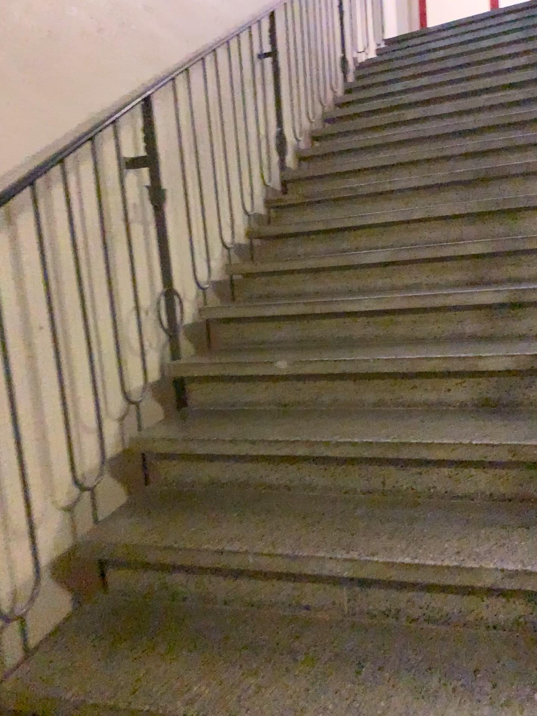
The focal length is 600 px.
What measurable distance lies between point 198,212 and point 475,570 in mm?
1856

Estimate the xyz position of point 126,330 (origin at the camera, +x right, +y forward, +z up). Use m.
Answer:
(-0.48, 2.04, 0.07)

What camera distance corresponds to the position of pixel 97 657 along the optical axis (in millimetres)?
1261

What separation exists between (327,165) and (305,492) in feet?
7.64

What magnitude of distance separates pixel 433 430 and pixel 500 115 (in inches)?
98.0

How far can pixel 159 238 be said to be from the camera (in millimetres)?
2293

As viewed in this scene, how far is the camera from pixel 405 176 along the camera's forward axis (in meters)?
3.01

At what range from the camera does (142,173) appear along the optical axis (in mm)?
2176

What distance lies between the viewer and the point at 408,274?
224cm

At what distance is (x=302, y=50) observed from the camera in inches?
156

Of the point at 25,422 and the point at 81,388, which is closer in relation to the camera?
the point at 25,422

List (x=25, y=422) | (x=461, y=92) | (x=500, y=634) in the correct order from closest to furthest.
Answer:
1. (x=500, y=634)
2. (x=25, y=422)
3. (x=461, y=92)

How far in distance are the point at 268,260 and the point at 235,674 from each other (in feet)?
6.03

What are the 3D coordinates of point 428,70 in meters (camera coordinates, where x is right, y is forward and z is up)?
(1.19, 4.42, 2.08)

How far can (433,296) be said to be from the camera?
2.07 m

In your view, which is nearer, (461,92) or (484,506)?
(484,506)

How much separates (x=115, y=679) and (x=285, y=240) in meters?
2.06

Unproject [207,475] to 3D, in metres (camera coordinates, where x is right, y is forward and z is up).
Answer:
(-0.18, 1.76, -0.37)

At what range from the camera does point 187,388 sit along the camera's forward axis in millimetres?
2078

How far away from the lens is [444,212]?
258 cm

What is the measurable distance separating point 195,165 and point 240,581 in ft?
5.85

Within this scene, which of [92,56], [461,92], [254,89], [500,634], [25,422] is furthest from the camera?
[461,92]
